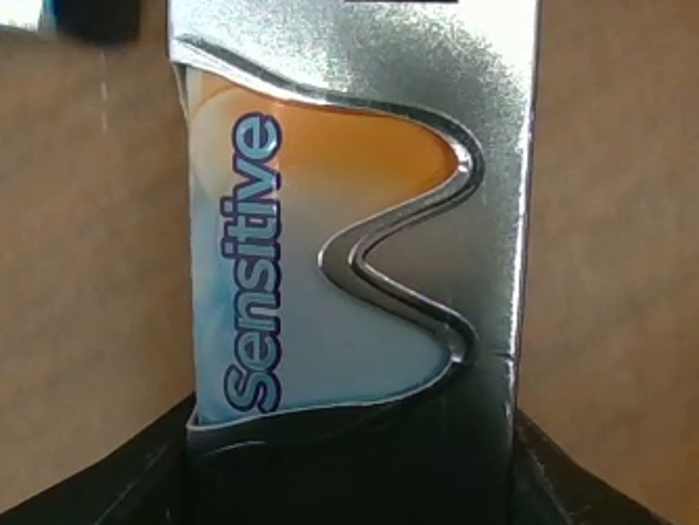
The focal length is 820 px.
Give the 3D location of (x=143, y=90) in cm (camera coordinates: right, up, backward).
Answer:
(-3.6, 3.0, -14.7)

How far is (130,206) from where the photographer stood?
0.496 feet

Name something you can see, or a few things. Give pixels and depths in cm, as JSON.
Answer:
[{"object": "silver toothpaste", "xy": [342, 86], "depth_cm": 10.6}]

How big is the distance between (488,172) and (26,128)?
8.7cm

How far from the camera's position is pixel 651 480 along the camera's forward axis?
0.544ft

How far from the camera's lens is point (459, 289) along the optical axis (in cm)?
10.8

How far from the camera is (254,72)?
0.354 feet

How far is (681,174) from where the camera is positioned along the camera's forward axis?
0.153 m

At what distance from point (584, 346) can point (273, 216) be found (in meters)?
0.079

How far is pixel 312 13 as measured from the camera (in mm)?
106

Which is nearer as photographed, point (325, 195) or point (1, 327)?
point (325, 195)

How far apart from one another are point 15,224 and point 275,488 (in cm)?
7.4

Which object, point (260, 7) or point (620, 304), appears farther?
point (620, 304)

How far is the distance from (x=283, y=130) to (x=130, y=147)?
0.167 feet

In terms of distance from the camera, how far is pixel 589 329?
0.159 m

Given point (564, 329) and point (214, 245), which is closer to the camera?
point (214, 245)

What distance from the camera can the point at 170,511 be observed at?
10.3 cm

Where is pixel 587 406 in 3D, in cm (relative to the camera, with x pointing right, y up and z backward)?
(4.8, -2.9, -16.2)
